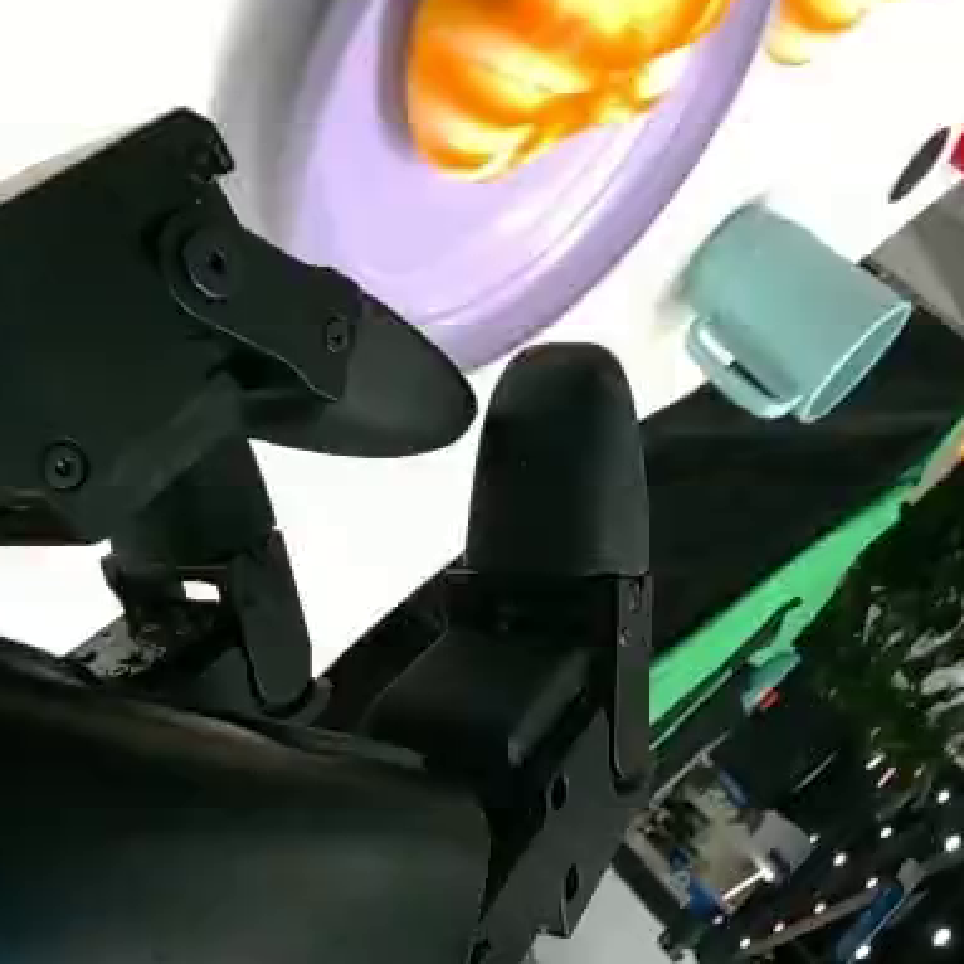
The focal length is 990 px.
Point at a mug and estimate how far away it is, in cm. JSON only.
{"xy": [796, 320], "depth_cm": 47.5}
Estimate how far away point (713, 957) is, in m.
0.781
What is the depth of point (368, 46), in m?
0.239
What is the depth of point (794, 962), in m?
5.223
